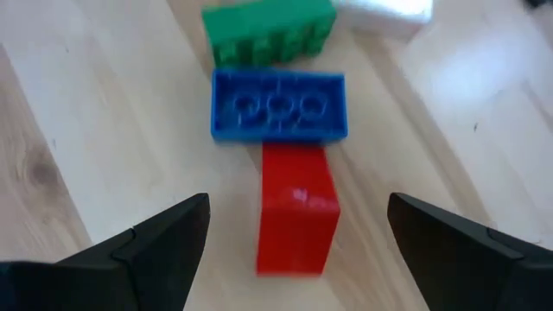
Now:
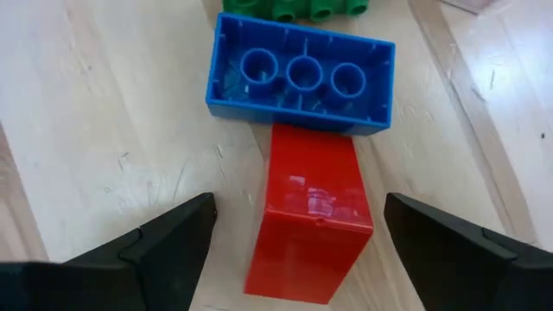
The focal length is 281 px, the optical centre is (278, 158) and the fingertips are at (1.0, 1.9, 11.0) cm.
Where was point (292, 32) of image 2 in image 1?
[266, 76]
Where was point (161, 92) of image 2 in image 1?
[172, 128]
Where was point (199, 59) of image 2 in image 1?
[199, 101]
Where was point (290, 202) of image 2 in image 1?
[280, 200]
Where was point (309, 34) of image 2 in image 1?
[278, 75]
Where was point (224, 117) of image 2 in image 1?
[225, 143]
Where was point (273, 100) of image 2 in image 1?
[259, 127]
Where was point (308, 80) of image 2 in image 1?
[284, 109]
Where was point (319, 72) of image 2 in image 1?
[291, 102]
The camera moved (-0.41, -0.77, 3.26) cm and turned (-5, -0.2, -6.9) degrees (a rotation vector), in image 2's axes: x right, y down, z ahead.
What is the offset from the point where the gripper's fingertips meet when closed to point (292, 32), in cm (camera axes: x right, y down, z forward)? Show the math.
Match in image 1: (266, 76)
Lens distortion: small
Corrected for the turn = (266, 76) rotated by (5, 0.2, 6.9) degrees = (278, 48)
Shift in y = 48 − 32 = 16 px
Pixels from centre = 48 − 158 = -110 px
Depth = (focal length × move down − pixels from centre × move ahead) ÷ shift = (281 × (-0.77) − (-110) × 3.26) ÷ 16 = (-216.37 − (-358.6)) ÷ 16 = 142.23 ÷ 16 = 8.9 cm
Right of the camera = (x − centre x) × depth ÷ focal length = (292 − 278) × 8.9 ÷ 281 = 0.4 cm
Down from the camera = (y − centre y) × depth ÷ focal length = (32 − 158) × 8.9 ÷ 281 = -4.0 cm
Offset = (right, down, depth) − fingertips = (0.4, -4.0, 8.9) − (1.0, 1.9, 11.0) = (-0.6, -5.9, -2.1) cm
Between the fingers? no
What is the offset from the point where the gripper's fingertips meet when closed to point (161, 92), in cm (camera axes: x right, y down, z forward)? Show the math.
Match in image 1: (172, 128)
Lens distortion: small, but there's too little parallax to triangulate reliably
Estimated depth ≈ 11.2 cm
Right of the camera = (x − centre x) × depth ÷ focal length = (161 − 278) × 11.2 ÷ 281 = -4.7 cm
Down from the camera = (y − centre y) × depth ÷ focal length = (92 − 158) × 11.2 ÷ 281 = -2.6 cm
Offset = (right, down, depth) − fingertips = (-4.7, -2.6, 11.2) − (1.0, 1.9, 11.0) = (-5.7, -4.5, 0.2) cm
Between the fingers? no
